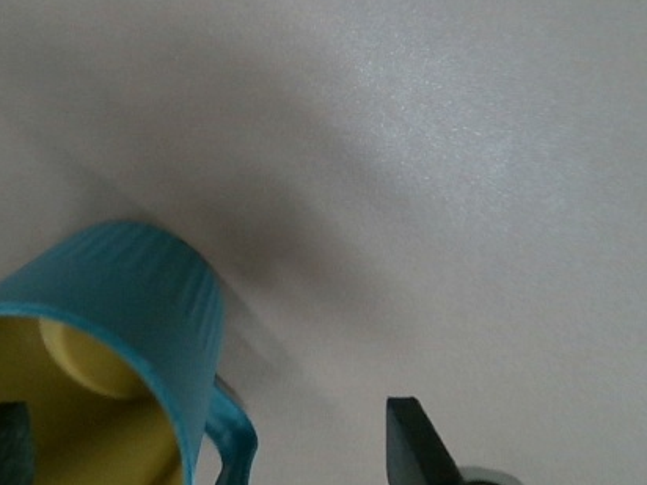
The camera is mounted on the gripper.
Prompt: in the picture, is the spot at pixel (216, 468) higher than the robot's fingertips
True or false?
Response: False.

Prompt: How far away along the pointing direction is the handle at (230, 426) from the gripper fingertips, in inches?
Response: Along the tool axis, the handle at (230, 426) sits beyond the tool tip by 3.1 in.

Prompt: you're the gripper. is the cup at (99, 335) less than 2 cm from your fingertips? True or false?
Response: false

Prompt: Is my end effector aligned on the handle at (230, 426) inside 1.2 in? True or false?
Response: false

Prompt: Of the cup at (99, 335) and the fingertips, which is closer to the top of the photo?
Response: The cup at (99, 335) is closer to the top edge than the fingertips.

